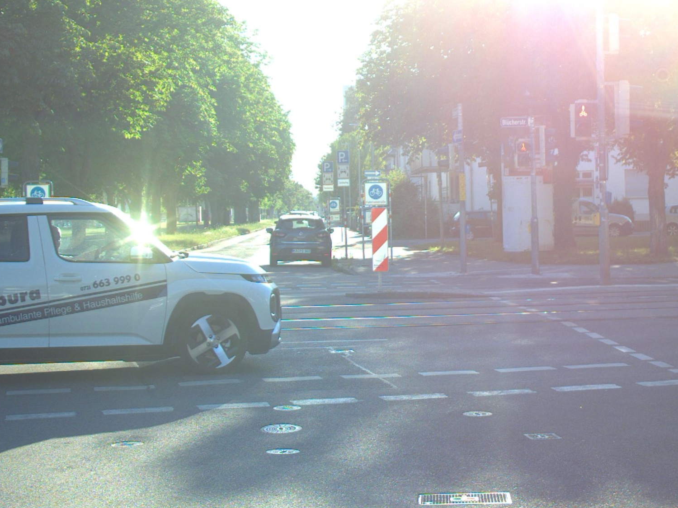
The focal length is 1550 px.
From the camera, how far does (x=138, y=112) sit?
181 ft

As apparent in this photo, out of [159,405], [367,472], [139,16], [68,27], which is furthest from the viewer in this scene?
[139,16]

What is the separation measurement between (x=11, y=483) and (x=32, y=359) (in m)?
4.47

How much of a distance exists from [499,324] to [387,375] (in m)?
4.55

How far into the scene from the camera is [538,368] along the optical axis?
543 inches

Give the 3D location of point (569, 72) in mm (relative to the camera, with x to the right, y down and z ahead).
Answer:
(5056, -3956, 33832)

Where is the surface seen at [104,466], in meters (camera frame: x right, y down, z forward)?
(-1.42, 1.28, 9.42)

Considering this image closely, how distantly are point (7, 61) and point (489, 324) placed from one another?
21489mm

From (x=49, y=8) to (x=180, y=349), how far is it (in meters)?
25.3

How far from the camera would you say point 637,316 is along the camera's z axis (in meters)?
18.7

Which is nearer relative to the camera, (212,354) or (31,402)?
(31,402)

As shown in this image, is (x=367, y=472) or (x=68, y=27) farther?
(x=68, y=27)

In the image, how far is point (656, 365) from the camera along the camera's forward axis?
546 inches

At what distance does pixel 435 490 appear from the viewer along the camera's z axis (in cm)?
851

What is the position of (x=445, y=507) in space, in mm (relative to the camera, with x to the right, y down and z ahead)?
(560, 1320, 8121)

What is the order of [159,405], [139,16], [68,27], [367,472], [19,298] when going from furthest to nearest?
[139,16], [68,27], [19,298], [159,405], [367,472]

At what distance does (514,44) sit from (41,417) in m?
26.0

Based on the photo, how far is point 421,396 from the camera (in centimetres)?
1215

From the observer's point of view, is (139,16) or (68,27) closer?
(68,27)

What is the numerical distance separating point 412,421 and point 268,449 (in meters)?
1.39

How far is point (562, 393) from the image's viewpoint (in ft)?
39.9

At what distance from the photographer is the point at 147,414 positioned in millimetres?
11540

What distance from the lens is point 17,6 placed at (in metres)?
37.7
